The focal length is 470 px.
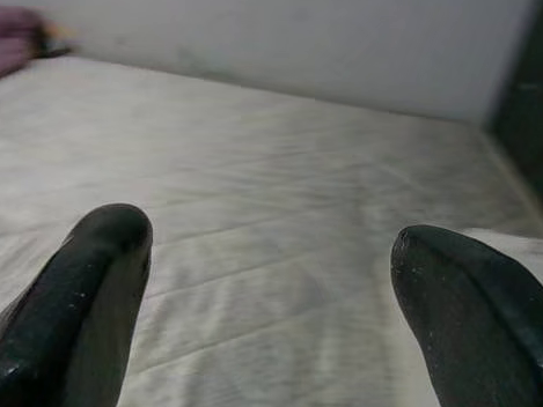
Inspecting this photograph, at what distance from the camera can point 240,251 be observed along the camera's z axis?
67.0cm

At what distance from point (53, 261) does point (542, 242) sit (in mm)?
572

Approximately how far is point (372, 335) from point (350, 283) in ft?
0.300

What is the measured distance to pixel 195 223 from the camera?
711 mm

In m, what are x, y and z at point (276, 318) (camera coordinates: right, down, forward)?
(0.005, 0.139, 0.569)

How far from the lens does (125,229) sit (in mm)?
89

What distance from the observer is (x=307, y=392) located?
48.7cm

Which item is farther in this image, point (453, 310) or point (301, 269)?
point (301, 269)

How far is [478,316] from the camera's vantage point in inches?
2.84

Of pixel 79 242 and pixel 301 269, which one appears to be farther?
pixel 301 269

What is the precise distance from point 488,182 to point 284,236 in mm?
490

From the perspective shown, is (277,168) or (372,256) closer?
(372,256)

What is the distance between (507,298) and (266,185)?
779 millimetres

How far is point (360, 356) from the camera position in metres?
0.540

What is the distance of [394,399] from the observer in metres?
0.496

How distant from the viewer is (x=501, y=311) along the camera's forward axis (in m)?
0.068

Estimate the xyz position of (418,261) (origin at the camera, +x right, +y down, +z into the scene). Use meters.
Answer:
(0.029, 0.011, 0.094)
